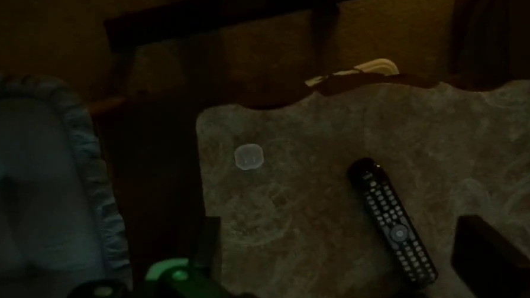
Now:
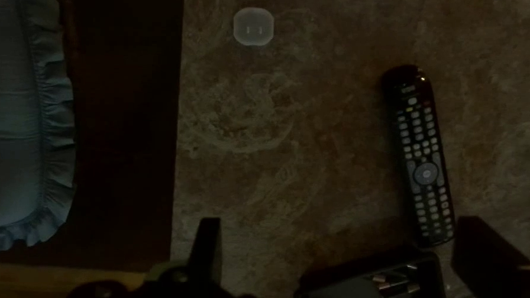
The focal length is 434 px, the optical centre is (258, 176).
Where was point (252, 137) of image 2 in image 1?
[264, 232]
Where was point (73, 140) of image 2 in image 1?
[128, 260]
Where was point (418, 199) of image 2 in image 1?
[399, 253]
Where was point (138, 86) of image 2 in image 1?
[165, 200]
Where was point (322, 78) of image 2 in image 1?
[305, 180]
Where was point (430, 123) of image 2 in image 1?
[391, 196]
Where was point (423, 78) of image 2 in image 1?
[378, 165]
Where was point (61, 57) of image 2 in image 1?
[113, 200]
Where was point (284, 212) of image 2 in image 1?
[301, 284]
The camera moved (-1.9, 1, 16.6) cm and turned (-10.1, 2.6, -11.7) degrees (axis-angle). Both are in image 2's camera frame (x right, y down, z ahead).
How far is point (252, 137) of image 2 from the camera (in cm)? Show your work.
Match in image 1: (264, 232)
Lens distortion: small
Without the rotation = (264, 232) rotated by (10.1, -2.6, 11.7) degrees = (241, 154)
Disparity in y = 154 - 137 = 17 px
Pixels from centre = 154 - 176 = -22 px
Depth = (focal length × move down - pixels from centre × move ahead) / disparity = (434 × 1 - (-22) × 16.6) / 17 = (434 - (-365.2)) / 17 = 799.2 / 17 = 47.0 cm
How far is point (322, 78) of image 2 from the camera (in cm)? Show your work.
Match in image 1: (305, 180)
Lens distortion: small
Without the rotation = (305, 180) rotated by (10.1, -2.6, 11.7) degrees = (292, 111)
Disparity in y = 111 - 78 = 33 px
Pixels from centre = 111 - 176 = -65 px
Depth = (focal length × move down - pixels from centre × move ahead) / disparity = (434 × 1 - (-65) × 16.6) / 33 = (434 - (-1079)) / 33 = 1513 / 33 = 45.8 cm
